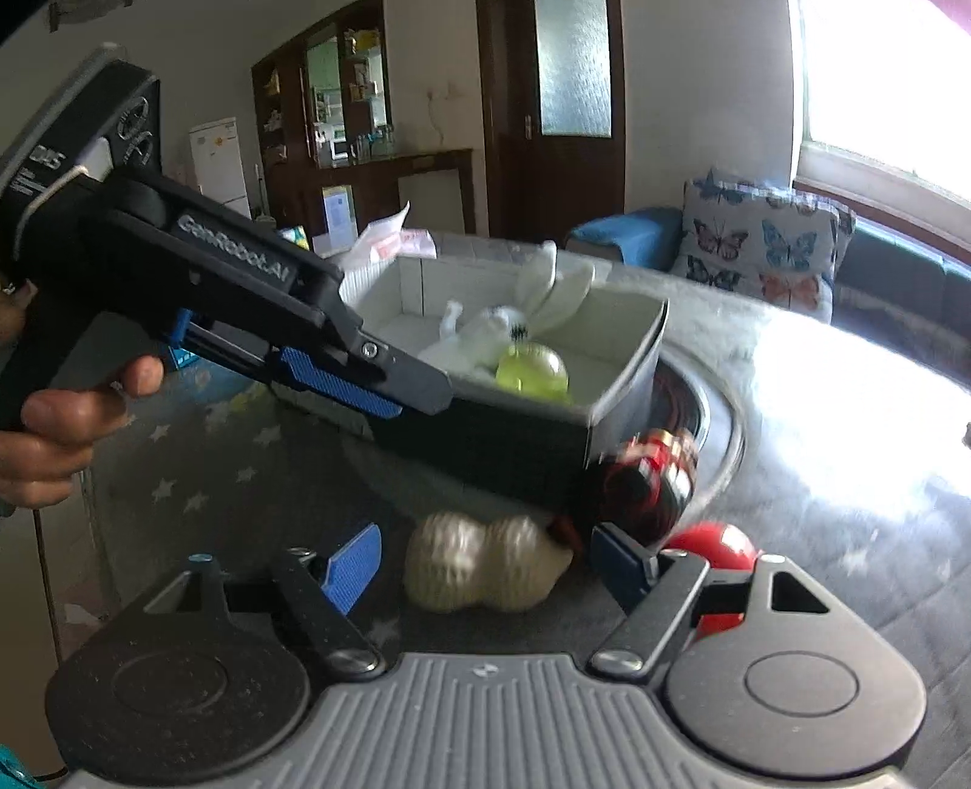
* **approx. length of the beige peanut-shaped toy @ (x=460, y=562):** 7.1 centimeters
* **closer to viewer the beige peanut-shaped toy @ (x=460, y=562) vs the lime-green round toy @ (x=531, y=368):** the beige peanut-shaped toy
